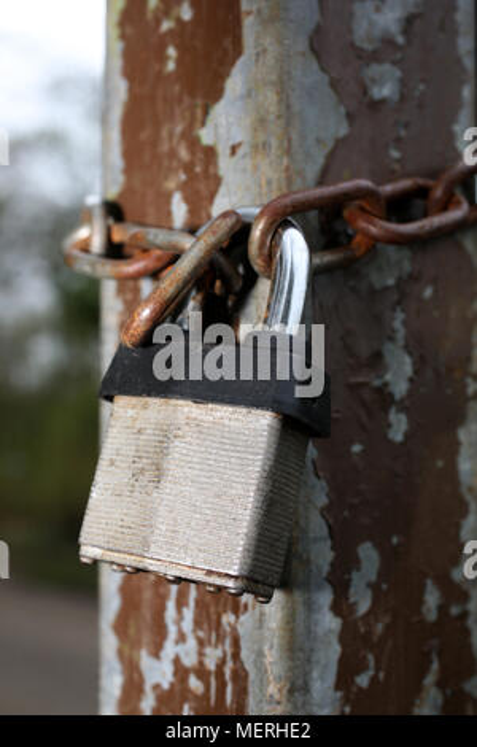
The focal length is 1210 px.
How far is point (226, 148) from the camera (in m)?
0.28
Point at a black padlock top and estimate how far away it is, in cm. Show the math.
Pixel: (220, 391)
Edge pixels: (108, 367), (329, 406)
Apparent size = sqrt((329 - 108)^2 + (406 - 367)^2) = 224 px
Physical size: about 4.6 cm
Distance from the camera = focal length * physical size / apparent size = 1210 * 4.6 / 224 = 24.8 cm
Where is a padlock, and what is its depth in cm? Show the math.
Pixel: (204, 461)
Edge pixels: (153, 572), (302, 239)
Apparent size = sqrt((302 - 153)^2 + (572 - 239)^2) = 365 px
Physical size: about 7.4 cm
Distance from the camera = focal length * physical size / apparent size = 1210 * 7.4 / 365 = 24.5 cm
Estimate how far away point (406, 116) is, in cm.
28.5
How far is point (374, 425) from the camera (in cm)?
27.8
